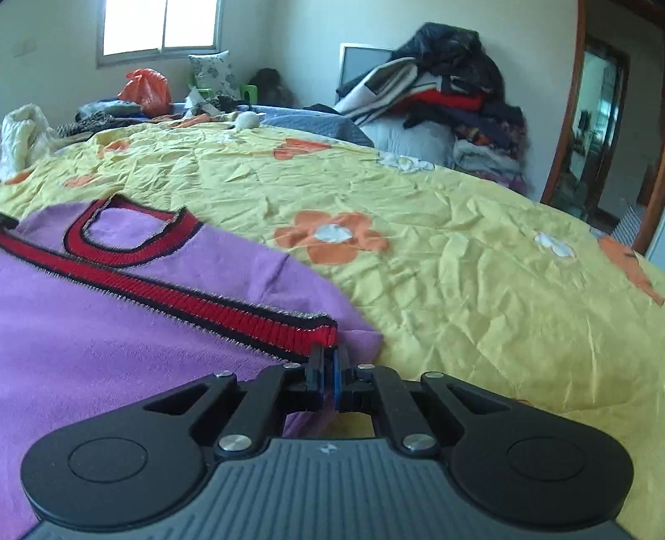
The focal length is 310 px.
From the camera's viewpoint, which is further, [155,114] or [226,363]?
[155,114]

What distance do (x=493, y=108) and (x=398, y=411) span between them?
1.980 m

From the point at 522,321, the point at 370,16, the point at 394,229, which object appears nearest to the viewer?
the point at 522,321

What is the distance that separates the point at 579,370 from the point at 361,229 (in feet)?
0.722

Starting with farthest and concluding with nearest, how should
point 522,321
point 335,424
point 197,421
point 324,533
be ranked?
point 522,321 → point 335,424 → point 197,421 → point 324,533

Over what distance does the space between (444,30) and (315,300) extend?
2.148 meters

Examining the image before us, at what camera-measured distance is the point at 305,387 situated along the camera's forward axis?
0.090m

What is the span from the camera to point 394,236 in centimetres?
28.1

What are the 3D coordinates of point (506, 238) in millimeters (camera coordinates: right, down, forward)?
(189, -35, 303)

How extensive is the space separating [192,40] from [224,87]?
0.565 m

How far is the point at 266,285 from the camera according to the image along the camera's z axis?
7.91 inches

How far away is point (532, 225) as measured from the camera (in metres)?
0.345

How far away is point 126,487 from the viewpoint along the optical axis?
35 mm

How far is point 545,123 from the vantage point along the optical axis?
157.0 centimetres

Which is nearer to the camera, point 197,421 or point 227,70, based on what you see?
point 197,421

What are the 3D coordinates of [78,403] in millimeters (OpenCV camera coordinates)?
(-115, 60, 97)

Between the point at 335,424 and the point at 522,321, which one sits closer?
the point at 335,424

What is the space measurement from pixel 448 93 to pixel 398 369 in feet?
5.790

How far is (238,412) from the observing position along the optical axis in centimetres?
6.5

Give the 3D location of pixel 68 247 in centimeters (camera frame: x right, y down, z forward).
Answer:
(-25.1, -2.4, 21.9)

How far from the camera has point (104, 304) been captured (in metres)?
0.162

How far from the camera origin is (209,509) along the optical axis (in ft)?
0.116

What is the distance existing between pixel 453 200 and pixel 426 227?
0.355ft
